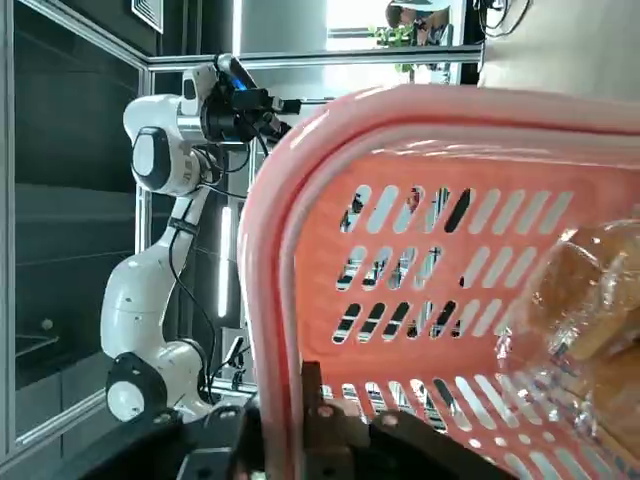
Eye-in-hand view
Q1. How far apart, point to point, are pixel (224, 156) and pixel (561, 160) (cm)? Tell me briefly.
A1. Around 63.2 cm.

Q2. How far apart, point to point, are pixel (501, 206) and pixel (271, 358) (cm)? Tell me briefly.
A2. Around 20.1 cm.

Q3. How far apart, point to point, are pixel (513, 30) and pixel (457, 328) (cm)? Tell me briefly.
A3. Around 80.3 cm.

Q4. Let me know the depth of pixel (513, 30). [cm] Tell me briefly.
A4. Depth: 81.7 cm.

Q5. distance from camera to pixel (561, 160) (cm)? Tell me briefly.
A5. Maybe 22.9 cm.

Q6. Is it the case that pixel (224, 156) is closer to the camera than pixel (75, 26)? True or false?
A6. True.

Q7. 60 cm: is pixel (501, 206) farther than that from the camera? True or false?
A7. False.

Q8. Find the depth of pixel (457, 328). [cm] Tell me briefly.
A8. Its depth is about 28.3 cm.

